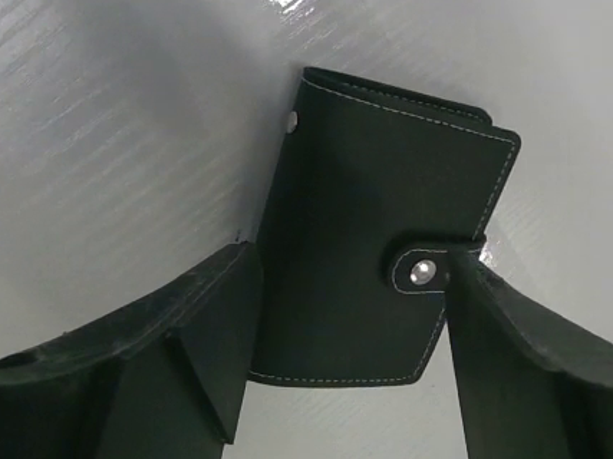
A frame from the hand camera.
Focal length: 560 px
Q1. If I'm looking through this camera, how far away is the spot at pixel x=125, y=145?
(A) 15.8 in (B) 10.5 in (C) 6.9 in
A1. (C) 6.9 in

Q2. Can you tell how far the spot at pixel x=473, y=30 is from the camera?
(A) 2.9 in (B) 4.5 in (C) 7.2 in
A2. (C) 7.2 in

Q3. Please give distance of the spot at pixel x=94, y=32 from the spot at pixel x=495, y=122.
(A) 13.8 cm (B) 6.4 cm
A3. (A) 13.8 cm

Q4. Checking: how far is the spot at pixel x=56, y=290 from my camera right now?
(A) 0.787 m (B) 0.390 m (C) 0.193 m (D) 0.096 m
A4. (C) 0.193 m

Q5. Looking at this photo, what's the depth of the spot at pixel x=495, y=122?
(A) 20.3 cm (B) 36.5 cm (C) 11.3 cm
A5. (A) 20.3 cm

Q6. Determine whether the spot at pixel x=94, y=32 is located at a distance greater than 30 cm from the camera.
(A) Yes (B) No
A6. (B) No

